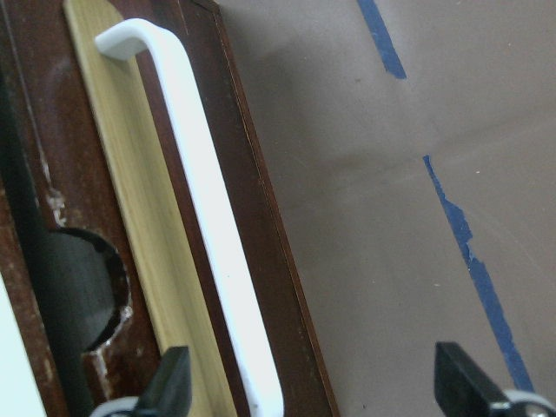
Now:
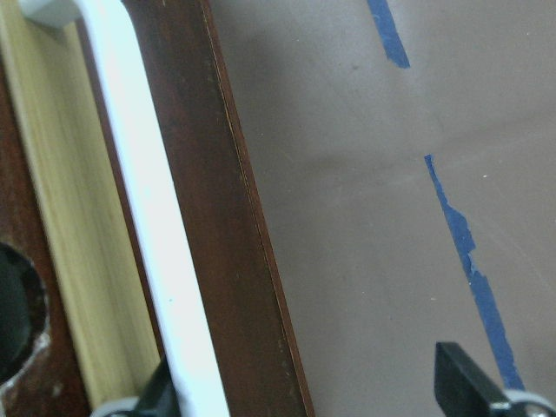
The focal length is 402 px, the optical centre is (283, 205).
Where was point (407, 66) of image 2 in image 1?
[404, 77]
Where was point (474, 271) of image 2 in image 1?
[472, 258]
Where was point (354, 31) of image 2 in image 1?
[355, 48]
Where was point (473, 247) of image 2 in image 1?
[471, 236]
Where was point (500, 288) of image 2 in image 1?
[497, 273]
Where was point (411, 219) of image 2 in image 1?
[413, 213]
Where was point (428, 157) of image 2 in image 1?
[426, 157]
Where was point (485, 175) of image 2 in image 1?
[478, 171]
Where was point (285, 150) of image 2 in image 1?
[297, 156]
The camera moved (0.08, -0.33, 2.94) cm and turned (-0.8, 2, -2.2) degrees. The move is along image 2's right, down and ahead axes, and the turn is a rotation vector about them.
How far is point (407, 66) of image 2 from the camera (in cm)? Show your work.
In image 1: (404, 77)
Lens distortion: small
With the camera's turn undone = (404, 77) rotated by (0.8, -2, 2.2) degrees = (394, 77)
Shift in x = 394 − 407 = -13 px
Pixels from centre = 394 − 283 = 111 px
Depth = (focal length × move right − pixels from centre × move ahead) ÷ shift = (402 × 0.08 − 111 × 2.94) ÷ (-13) = (32.16 − 326.34) ÷ (-13) = -294.18 ÷ (-13) = 22.6 cm
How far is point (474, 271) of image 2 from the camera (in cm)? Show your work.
In image 1: (472, 258)
Lens distortion: small
With the camera's turn undone = (472, 258) rotated by (0.8, -2, 2.2) degrees = (453, 258)
Shift in x = 453 − 474 = -21 px
Pixels from centre = 453 − 283 = 170 px
Depth = (focal length × move right − pixels from centre × move ahead) ÷ shift = (402 × 0.08 − 170 × 2.94) ÷ (-21) = (32.16 − 499.8) ÷ (-21) = -467.64 ÷ (-21) = 22.3 cm
